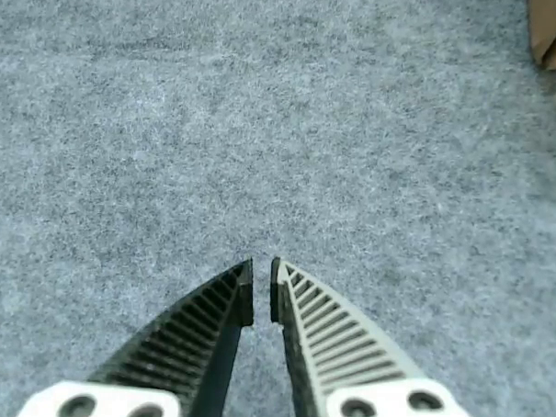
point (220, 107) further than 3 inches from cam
Yep
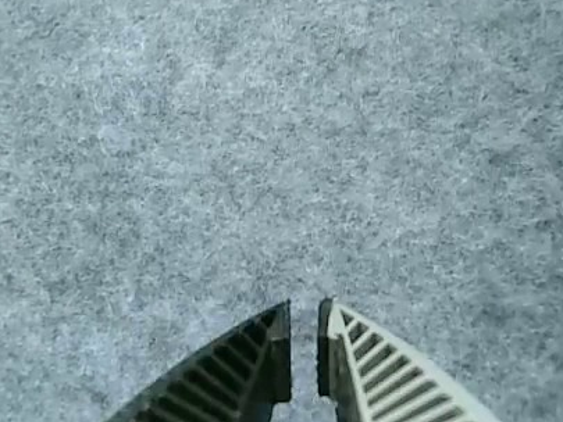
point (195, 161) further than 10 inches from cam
Nope
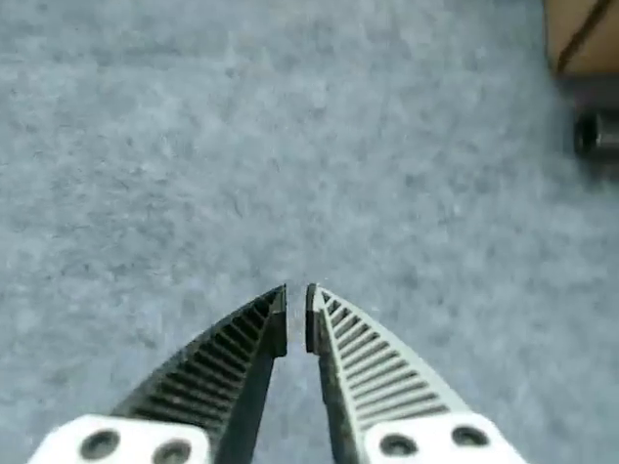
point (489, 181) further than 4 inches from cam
Yep
